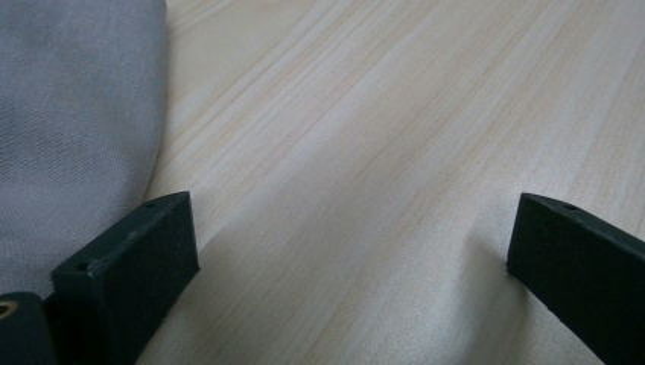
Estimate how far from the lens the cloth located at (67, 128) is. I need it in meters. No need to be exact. 0.09 meters
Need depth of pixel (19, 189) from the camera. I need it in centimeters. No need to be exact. 8 centimeters
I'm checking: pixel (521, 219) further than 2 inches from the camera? yes
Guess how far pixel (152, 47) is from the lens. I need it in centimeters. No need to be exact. 12 centimeters
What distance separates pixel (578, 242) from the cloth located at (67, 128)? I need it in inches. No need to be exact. 5 inches
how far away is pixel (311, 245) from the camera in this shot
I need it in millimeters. 100 millimeters
